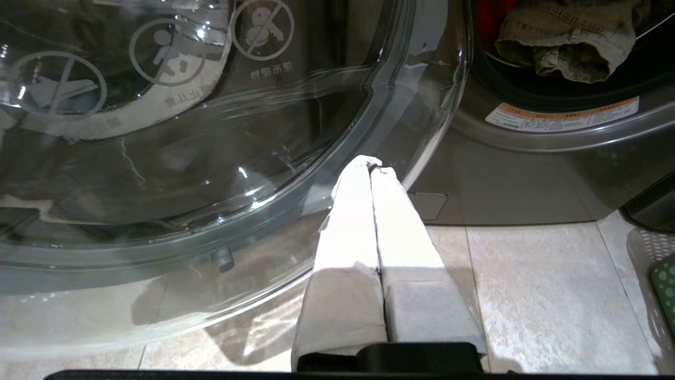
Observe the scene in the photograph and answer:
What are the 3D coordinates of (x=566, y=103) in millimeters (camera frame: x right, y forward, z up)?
(360, 534, 146)

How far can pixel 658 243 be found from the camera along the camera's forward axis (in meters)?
0.810

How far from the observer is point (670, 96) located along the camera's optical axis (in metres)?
0.516

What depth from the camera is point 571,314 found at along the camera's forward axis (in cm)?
70.9

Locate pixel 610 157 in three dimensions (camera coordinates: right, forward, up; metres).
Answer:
(0.485, 0.601, 0.067)

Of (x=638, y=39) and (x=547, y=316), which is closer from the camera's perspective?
(x=638, y=39)

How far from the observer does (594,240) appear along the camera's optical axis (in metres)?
0.809

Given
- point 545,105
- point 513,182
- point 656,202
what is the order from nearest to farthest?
point 545,105, point 513,182, point 656,202

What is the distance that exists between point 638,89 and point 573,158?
13.5 centimetres

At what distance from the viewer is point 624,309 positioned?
2.360ft

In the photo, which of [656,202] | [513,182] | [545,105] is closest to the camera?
[545,105]

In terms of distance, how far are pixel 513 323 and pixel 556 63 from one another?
0.502m

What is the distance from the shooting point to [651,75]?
511mm

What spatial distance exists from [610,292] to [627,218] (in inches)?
8.60

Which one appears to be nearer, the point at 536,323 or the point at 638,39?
the point at 638,39

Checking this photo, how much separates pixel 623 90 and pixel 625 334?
50.1 cm

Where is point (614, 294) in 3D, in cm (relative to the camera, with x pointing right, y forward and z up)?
(60.4, 73.6, -21.8)

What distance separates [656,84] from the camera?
511mm

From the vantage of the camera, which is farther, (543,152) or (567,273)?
(567,273)

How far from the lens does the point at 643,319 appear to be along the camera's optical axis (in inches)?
27.93

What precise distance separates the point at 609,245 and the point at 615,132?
0.387 meters

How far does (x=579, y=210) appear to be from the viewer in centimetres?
77.1

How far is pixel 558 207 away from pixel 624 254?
224 mm
